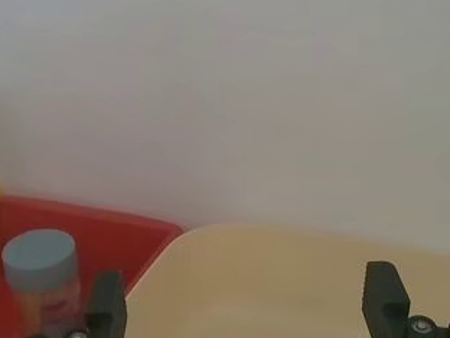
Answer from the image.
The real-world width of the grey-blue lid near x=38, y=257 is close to 5 cm.
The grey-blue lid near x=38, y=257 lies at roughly 38 cm from the camera.
